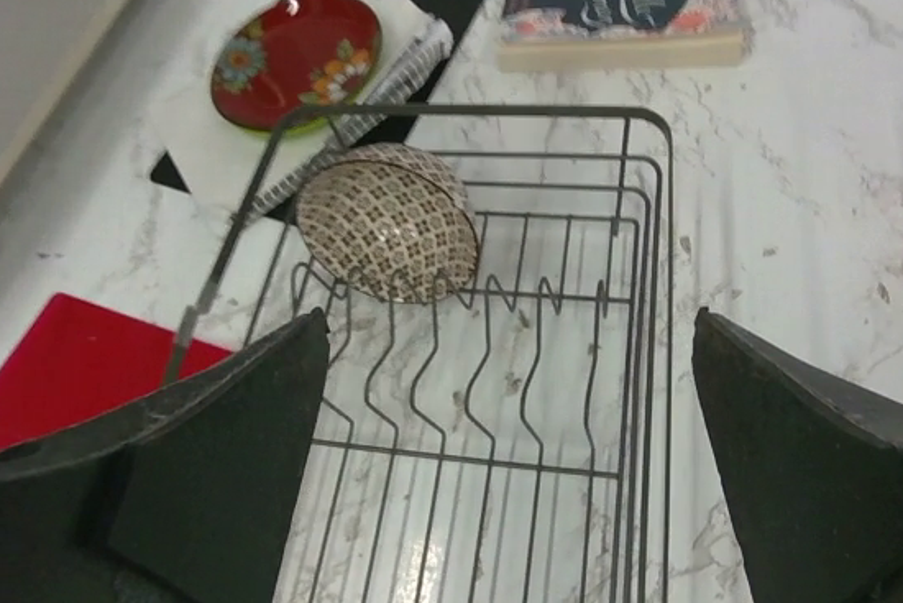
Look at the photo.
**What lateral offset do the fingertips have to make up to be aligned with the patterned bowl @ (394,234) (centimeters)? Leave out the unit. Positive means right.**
-7.1

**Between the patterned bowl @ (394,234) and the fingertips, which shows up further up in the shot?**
the patterned bowl @ (394,234)

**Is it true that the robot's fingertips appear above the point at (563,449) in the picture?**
yes

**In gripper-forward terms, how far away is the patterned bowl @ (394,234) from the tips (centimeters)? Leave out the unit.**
17.6

